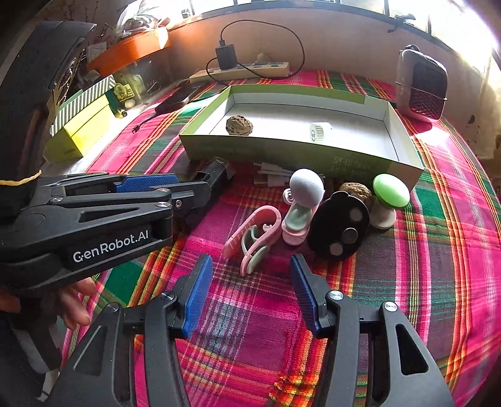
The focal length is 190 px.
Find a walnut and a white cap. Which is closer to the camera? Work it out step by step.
Walnut: pixel (239, 125), depth ≈ 19.4 cm
White cap: pixel (320, 131), depth ≈ 16.9 cm
Compare the depths: 16.9 < 19.4
Closer to the camera: white cap
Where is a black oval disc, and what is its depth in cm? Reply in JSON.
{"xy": [340, 230], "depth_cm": 11.6}
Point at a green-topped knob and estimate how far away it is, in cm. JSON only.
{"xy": [390, 197], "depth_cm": 10.9}
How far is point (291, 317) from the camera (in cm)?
10.5
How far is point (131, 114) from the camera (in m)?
0.393
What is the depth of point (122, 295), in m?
0.125
